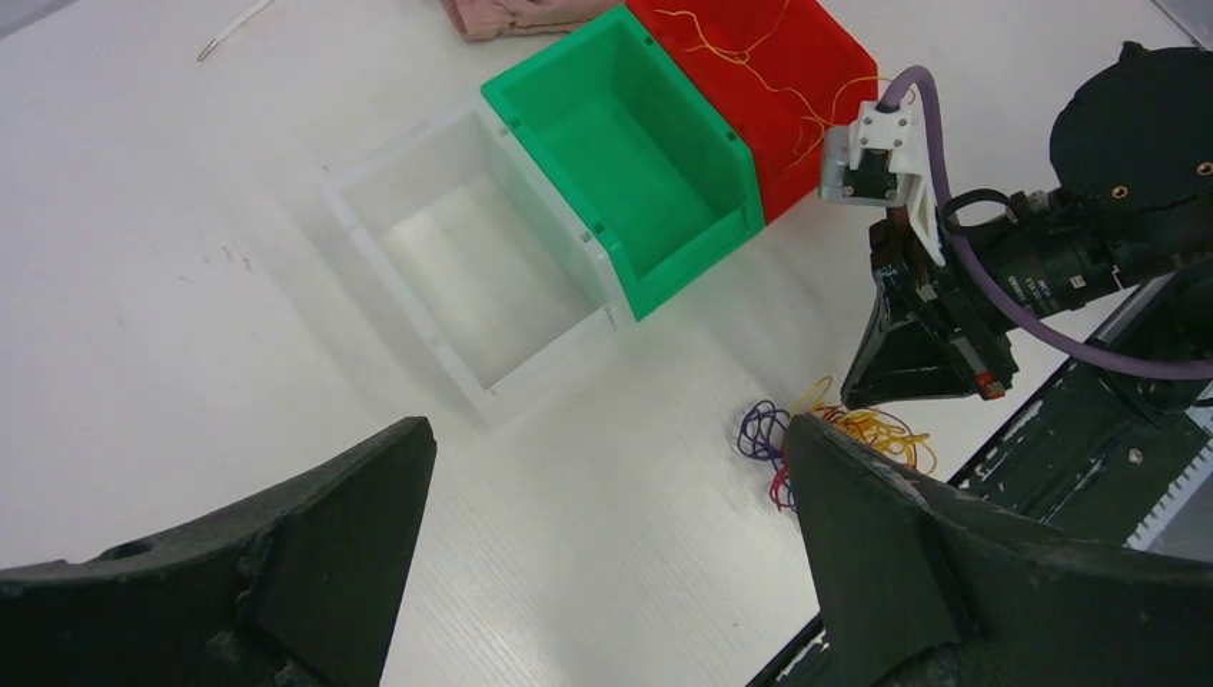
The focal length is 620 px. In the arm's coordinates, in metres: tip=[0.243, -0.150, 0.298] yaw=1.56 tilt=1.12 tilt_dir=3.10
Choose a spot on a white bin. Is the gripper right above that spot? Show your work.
White bin: pixel (487, 256)
Going straight down, the gripper lands at: (584, 471)
Gap right in the picture ≈ -0.073 m
Gap up in the picture ≈ 0.154 m
Picture right, in the arm's axes = (cos(yaw), sin(yaw)) = (cos(1.56), sin(1.56)) = (0.011, 1.000)
Picture up, in the arm's axes = (-sin(yaw), cos(yaw)) = (-1.000, 0.011)
Move = gap right × picture right + gap up × picture up = -0.073 × (0.011, 1.000) + 0.154 × (-1.000, 0.011) = (-0.155, -0.071) m
Target = tip + move = (0.243, -0.150) + (-0.155, -0.071) = (0.088, -0.221) m
Length of the move = √((-0.155)² + (-0.071)²) = 0.170 m
Lined up (within 0.02 m)? 0.170 ≥ 0.02, so no
